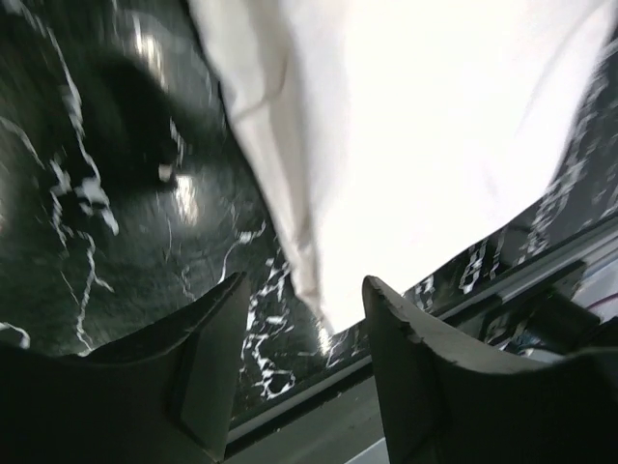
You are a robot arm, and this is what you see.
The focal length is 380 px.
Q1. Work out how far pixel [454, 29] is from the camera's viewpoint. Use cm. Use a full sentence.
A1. From where the picture was taken, pixel [454, 29] is about 18.2 centimetres away.

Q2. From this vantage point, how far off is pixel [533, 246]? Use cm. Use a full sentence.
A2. In camera coordinates, pixel [533, 246] has a depth of 41.0 centimetres.

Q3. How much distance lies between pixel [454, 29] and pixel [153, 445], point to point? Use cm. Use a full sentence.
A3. The direct distance between pixel [454, 29] and pixel [153, 445] works out to 20.5 centimetres.

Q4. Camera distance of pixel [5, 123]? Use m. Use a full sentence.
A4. Pixel [5, 123] is at a depth of 0.135 metres.

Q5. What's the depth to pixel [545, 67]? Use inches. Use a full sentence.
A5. Measured from the camera, pixel [545, 67] is 9.2 inches away.

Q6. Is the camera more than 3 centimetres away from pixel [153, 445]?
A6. Yep.

